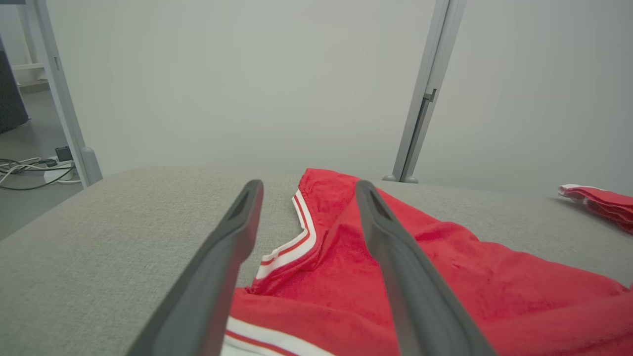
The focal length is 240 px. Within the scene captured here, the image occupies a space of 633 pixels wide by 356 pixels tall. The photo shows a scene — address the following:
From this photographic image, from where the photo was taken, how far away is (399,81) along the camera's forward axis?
61.6 centimetres

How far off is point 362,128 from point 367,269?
49.8 centimetres

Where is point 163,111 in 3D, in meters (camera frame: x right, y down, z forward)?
(-0.427, -0.175, 0.675)

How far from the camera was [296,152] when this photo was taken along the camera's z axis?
71.5 centimetres

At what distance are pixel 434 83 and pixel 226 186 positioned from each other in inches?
22.38

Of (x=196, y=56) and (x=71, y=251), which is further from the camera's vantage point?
(x=196, y=56)

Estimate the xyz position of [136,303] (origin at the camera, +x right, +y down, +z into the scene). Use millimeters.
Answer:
(-149, 110, 197)

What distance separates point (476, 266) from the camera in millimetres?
239

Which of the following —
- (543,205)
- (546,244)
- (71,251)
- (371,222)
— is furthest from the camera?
(543,205)

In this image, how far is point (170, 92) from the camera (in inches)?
25.58

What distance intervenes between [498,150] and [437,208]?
492 mm

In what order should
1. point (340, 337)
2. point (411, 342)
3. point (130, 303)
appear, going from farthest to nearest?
point (130, 303) > point (340, 337) > point (411, 342)

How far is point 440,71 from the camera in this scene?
60.5cm

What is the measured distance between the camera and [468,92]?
2.034 feet

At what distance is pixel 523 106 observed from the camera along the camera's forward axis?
2.062 feet

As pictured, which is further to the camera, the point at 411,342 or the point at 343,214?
the point at 343,214

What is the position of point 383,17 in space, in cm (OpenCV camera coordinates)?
(15.9, -36.2, 55.4)

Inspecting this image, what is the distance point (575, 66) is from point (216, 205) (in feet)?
2.93

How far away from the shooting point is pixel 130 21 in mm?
574

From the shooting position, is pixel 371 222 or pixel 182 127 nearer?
pixel 371 222

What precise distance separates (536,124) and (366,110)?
18.82 inches

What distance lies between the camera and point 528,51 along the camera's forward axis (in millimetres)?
567

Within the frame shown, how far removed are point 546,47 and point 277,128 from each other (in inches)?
27.98
